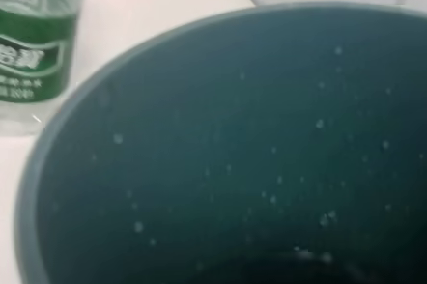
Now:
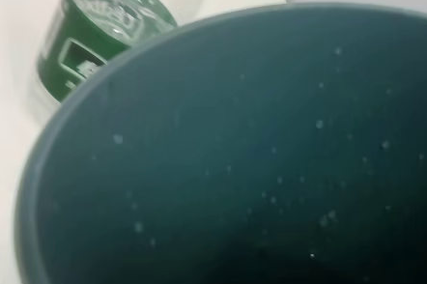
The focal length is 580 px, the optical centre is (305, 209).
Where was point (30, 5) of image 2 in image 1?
out of view
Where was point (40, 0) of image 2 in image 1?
out of view
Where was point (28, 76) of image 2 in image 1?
out of view
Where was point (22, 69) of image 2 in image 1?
out of view
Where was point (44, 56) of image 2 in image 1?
out of view
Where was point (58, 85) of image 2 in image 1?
out of view
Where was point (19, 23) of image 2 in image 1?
out of view
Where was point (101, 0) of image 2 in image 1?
out of view
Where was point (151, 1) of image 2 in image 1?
out of view
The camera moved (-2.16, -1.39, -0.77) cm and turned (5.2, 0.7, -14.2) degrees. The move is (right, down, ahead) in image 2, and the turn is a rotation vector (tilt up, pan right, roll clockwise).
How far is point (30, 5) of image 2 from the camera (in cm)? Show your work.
Same point in image 1: out of view, so can't triangulate
Estimated depth: about 38.2 cm
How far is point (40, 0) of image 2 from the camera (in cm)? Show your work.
Same point in image 1: out of view, so can't triangulate
Estimated depth: about 39.0 cm
